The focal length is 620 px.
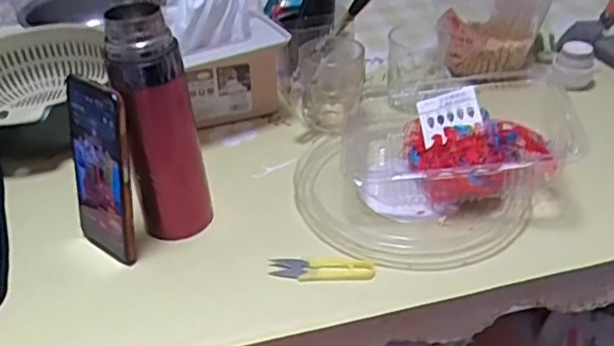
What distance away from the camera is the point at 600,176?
0.657m

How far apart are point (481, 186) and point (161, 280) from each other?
12.19 inches

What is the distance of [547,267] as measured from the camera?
54.4 centimetres

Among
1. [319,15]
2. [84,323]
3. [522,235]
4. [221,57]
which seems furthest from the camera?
[319,15]

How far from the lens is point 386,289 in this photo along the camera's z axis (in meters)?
0.534

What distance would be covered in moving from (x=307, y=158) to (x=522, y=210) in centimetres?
23.2

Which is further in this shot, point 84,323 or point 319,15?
point 319,15

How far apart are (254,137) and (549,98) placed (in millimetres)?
357

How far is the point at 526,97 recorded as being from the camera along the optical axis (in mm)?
728

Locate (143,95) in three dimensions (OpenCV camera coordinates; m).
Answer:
(-0.136, -0.065, 0.520)

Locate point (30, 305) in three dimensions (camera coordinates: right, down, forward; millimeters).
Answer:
(-248, 119, 560)

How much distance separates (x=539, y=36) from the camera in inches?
33.85

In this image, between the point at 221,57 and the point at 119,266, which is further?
the point at 221,57

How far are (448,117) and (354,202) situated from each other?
15.4 cm

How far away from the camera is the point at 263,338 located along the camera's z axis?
19.69 inches

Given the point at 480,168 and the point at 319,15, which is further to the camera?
the point at 319,15

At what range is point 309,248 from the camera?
574 millimetres

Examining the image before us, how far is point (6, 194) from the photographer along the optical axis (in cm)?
68.1

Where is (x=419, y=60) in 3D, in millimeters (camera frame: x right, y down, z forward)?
(152, -151, 838)

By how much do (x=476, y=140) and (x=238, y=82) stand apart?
0.943 feet

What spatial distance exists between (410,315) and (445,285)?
0.040m

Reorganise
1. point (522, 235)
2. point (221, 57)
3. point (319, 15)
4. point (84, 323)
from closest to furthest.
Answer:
point (84, 323) < point (522, 235) < point (221, 57) < point (319, 15)

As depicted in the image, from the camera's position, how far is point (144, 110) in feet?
1.740
